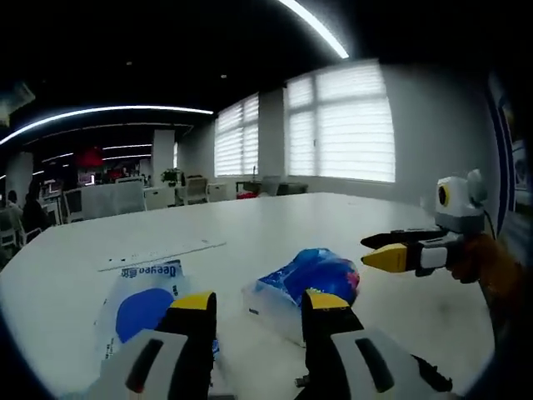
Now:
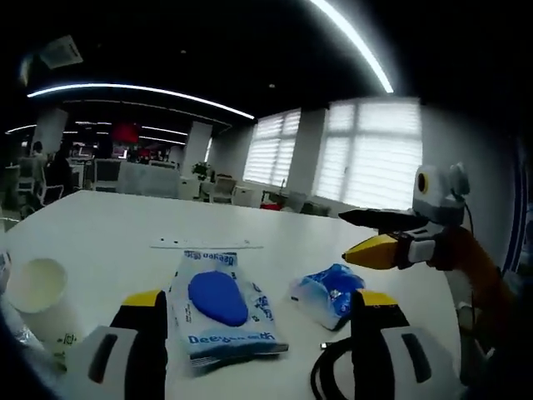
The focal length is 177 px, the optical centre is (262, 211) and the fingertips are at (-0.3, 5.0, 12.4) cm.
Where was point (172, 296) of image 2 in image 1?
[96, 331]
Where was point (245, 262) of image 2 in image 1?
[196, 267]
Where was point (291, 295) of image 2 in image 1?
[249, 306]
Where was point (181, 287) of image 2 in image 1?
[107, 317]
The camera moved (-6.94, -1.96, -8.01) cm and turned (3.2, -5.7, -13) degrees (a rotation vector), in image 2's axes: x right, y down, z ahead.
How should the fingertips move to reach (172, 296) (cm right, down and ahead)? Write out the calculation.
Same point in image 1: (96, 331)
Lens distortion: too large to triangulate
Depth by eye ≈ 17.5 cm
Right of the camera ≈ -10.8 cm
Down from the camera ≈ 10.2 cm
Offset = (right, down, depth) − fingertips = (-10.8, 10.2, 17.5) − (-0.3, 5.0, 12.4) = (-10.5, 5.2, 5.1) cm
Between the fingers? no
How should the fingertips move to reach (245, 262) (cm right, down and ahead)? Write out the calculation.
Same point in image 1: (196, 267)
Lens distortion: too large to triangulate
Depth by eye ≈ 37.0 cm
Right of the camera ≈ -3.8 cm
Down from the camera ≈ 10.9 cm
Offset = (right, down, depth) − fingertips = (-3.8, 10.9, 37.0) − (-0.3, 5.0, 12.4) = (-3.5, 5.9, 24.6) cm
Between the fingers? no
